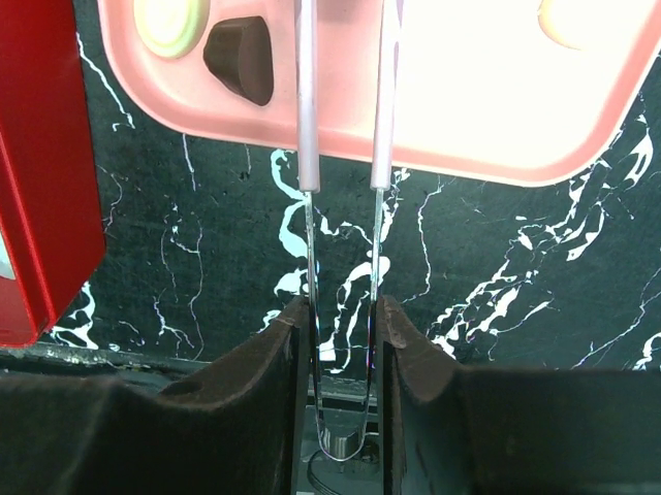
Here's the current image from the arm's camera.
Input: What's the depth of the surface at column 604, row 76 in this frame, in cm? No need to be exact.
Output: 19
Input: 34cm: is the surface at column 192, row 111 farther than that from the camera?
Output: no
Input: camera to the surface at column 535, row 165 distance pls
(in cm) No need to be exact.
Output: 21
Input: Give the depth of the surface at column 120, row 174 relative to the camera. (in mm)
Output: 228
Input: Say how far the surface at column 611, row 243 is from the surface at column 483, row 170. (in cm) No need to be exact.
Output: 10
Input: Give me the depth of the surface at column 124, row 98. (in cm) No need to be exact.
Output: 21
